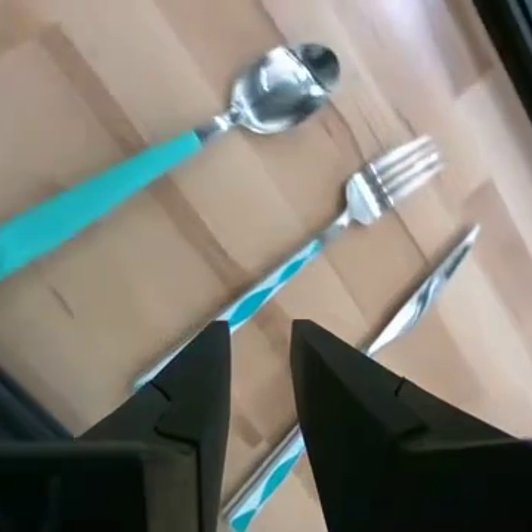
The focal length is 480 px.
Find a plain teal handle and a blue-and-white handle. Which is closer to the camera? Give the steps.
Plain teal handle: pixel (39, 229), depth ≈ 20.2 cm
Blue-and-white handle: pixel (243, 309), depth ≈ 24.2 cm
Compare the depths: 20.2 < 24.2
Closer: plain teal handle
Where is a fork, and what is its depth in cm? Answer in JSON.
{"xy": [396, 172], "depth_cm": 28.2}
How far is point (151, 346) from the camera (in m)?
0.23
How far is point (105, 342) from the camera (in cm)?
22.2
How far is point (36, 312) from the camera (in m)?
0.21
